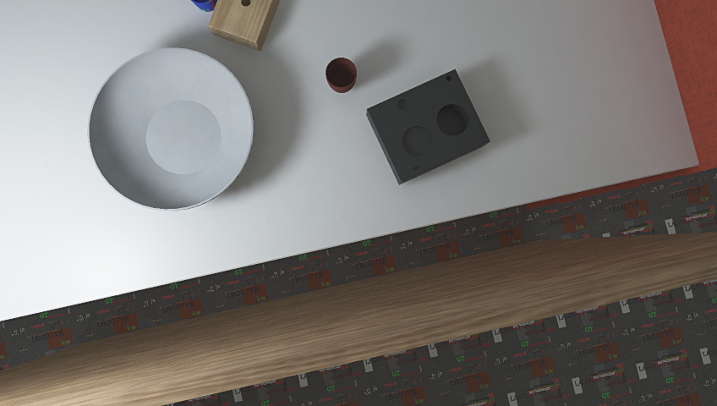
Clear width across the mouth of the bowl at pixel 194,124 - 24.2cm
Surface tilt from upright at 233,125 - 61°
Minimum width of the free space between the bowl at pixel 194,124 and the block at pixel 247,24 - 5.4cm
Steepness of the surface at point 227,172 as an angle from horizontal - 37°
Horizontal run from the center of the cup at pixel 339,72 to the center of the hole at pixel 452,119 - 18.6cm
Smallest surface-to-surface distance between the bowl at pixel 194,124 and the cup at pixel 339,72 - 12.2cm
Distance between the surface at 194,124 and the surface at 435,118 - 38.4cm
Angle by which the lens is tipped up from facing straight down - 5°
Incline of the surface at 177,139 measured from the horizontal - 0°
